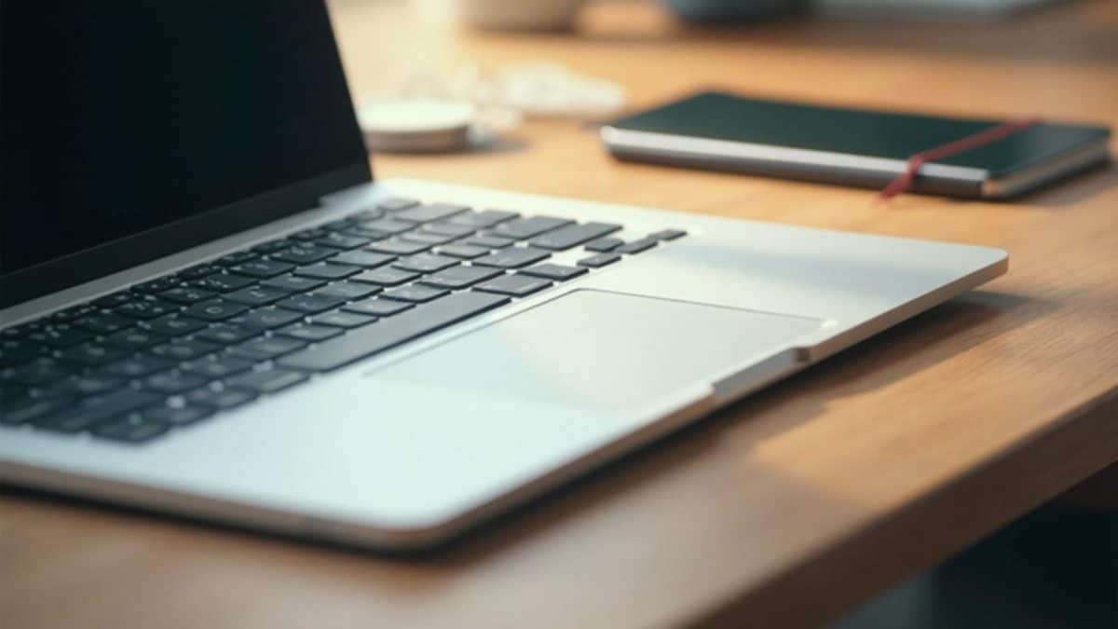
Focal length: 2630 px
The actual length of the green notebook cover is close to 19.4 cm.
